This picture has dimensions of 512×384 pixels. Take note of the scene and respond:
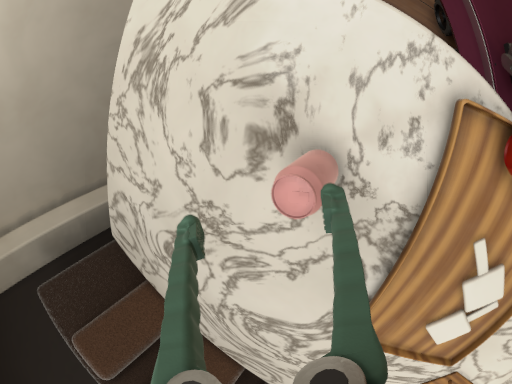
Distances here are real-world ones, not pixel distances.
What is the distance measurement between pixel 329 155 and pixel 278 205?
4.35 inches

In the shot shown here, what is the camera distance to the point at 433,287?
0.27 metres

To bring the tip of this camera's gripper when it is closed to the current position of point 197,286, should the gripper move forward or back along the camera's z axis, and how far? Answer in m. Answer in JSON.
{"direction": "back", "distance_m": 0.068}

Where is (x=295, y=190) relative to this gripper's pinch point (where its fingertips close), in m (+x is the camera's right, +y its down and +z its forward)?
(0.038, -0.018, 0.056)

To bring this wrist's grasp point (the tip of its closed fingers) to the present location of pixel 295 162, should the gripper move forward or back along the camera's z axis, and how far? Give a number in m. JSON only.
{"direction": "forward", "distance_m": 0.076}

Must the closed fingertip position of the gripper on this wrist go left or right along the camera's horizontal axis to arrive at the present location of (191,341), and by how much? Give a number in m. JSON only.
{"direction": "left", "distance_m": 0.026}

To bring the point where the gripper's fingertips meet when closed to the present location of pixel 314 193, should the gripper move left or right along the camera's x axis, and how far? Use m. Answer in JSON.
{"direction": "right", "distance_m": 0.056}

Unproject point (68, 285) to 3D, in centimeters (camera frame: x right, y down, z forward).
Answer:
(-104.5, 52.1, 81.8)

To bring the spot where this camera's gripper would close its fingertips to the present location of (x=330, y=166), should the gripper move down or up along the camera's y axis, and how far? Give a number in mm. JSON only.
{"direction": "up", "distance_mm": 49}

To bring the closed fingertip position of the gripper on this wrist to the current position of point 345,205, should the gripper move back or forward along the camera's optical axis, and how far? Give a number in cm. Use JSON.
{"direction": "back", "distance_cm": 4.4}

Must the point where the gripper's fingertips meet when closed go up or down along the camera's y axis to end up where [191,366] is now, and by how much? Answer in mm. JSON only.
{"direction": "down", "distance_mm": 37}

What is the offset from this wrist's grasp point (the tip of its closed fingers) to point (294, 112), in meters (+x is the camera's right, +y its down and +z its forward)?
(0.055, -0.137, 0.140)

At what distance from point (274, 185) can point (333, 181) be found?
0.282 feet

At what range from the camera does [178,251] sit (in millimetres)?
123

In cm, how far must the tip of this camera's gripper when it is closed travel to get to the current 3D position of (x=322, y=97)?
20.8

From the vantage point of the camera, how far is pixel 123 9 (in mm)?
746

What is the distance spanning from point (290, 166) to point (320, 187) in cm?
4.0

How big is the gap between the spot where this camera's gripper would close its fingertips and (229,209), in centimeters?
29.3

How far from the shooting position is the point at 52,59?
61.5 cm

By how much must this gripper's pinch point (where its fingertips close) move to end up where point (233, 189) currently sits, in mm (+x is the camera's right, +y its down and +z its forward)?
(-48, -22, 260)
